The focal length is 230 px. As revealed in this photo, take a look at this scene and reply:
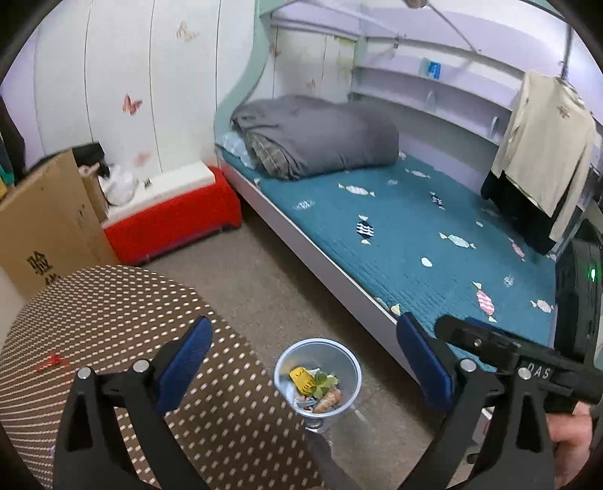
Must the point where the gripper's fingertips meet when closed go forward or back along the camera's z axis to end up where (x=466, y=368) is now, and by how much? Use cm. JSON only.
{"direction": "back", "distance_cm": 7.1}

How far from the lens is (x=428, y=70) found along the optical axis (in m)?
0.99

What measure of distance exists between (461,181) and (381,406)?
1429mm

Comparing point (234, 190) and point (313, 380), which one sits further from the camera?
point (234, 190)

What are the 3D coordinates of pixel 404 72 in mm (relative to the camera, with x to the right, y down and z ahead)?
(690, -1227, 1123)

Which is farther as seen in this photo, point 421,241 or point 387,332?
point 421,241

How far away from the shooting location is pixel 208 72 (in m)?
0.98

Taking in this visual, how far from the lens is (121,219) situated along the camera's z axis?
3.019 feet

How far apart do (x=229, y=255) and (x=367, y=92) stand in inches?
63.03

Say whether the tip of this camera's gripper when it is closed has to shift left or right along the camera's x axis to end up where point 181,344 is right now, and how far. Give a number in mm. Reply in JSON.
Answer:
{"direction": "left", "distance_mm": 51}

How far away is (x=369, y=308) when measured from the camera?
0.64 metres

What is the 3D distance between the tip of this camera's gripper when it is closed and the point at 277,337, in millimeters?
889

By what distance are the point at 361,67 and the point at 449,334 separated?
2.05 metres

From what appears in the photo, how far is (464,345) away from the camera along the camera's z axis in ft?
0.39

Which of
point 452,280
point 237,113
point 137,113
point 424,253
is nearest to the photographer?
point 452,280

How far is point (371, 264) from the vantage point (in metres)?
0.69

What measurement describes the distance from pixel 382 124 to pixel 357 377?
4.140 feet

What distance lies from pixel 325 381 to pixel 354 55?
2.22 metres

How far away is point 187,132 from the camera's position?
1165 millimetres

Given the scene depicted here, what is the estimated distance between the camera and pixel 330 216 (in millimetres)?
860

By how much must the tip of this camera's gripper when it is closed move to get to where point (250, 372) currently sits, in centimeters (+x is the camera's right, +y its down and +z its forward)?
(-4.9, 7.7, 6.0)

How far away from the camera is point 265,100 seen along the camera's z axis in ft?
3.97

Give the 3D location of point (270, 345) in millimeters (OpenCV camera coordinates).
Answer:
(-138, 395, 920)

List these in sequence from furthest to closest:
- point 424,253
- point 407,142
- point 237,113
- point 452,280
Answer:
point 407,142 → point 237,113 → point 424,253 → point 452,280

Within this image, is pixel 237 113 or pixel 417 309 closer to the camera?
pixel 417 309

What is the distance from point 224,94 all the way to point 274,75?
36.9 cm

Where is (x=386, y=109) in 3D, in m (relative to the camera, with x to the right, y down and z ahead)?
(0.642, -1.095, 1.463)
